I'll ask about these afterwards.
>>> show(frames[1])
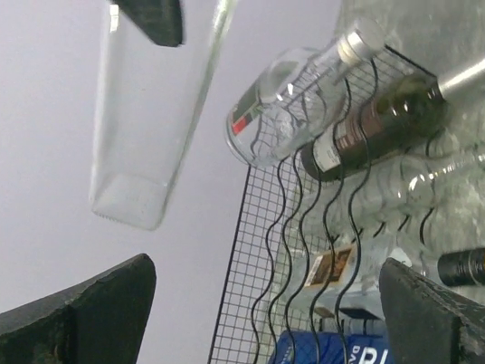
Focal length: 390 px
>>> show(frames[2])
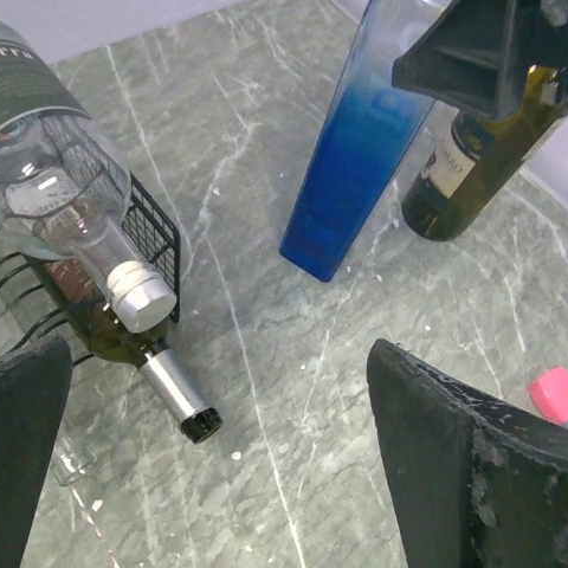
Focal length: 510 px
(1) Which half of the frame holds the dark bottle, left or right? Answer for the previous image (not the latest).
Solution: right
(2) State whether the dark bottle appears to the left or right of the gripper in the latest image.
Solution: left
